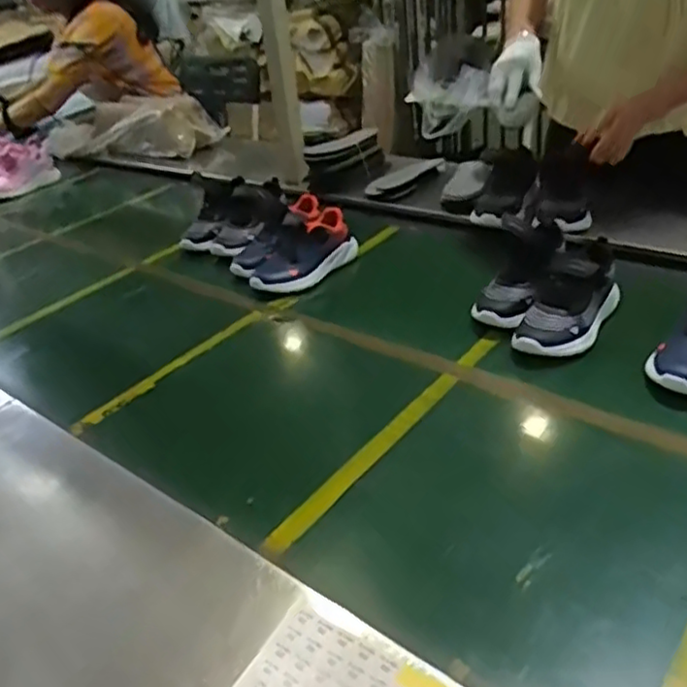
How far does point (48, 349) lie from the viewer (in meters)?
1.103

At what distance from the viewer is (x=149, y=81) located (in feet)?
4.942

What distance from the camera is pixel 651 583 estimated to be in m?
0.587

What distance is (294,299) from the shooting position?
1072 millimetres

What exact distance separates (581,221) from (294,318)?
1.509 ft

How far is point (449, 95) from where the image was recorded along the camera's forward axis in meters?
2.198

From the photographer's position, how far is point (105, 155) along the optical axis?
1569 mm

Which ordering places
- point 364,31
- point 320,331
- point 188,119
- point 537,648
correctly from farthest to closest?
point 364,31
point 188,119
point 320,331
point 537,648

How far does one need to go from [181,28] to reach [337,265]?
1.600 metres

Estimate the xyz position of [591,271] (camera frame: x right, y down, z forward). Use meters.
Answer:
(0.292, -0.085, 0.802)

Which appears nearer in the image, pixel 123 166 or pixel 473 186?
pixel 473 186

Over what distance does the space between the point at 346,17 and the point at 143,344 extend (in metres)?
1.840

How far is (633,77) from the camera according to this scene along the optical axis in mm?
1063

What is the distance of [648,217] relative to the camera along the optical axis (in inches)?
43.30

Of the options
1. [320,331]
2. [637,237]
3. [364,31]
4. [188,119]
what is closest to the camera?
[320,331]

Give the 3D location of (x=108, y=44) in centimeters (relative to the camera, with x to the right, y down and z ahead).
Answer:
(-47.0, -59.8, 136.1)

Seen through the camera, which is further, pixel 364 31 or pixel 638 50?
pixel 364 31

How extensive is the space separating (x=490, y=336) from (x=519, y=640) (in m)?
0.424

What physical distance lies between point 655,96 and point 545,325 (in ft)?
1.519

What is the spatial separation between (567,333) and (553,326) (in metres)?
0.018

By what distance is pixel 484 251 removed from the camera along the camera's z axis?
3.614 feet

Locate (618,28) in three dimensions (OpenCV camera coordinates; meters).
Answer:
(0.421, -0.482, 1.042)

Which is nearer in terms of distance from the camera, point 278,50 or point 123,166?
point 278,50
